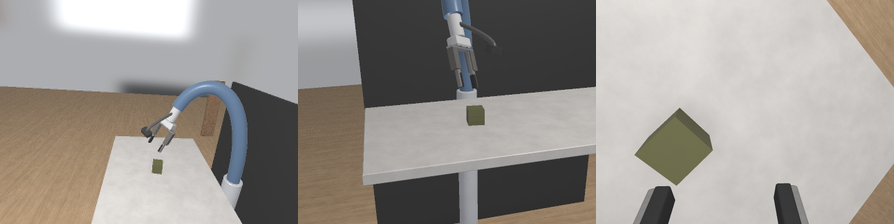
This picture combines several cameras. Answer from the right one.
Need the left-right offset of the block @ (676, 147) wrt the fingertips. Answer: To be in line with the block @ (676, 147), the fingertips should slide 0.054 m left.
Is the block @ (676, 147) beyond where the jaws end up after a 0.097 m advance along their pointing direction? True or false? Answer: False
